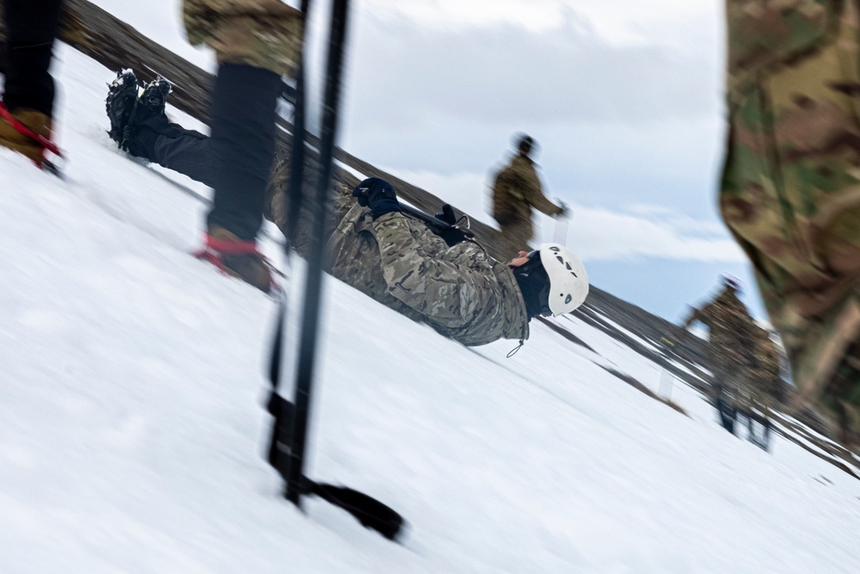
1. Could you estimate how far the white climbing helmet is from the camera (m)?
Roughly 4.47 metres.
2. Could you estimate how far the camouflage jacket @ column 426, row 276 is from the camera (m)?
Roughly 4.07 metres.
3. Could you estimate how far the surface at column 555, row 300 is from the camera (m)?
Roughly 4.49 metres.
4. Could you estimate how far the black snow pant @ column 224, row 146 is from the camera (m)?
Roughly 3.04 metres.
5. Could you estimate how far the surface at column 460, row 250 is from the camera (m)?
Roughly 4.34 metres.
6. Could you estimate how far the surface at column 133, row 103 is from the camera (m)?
Roughly 4.27 metres.
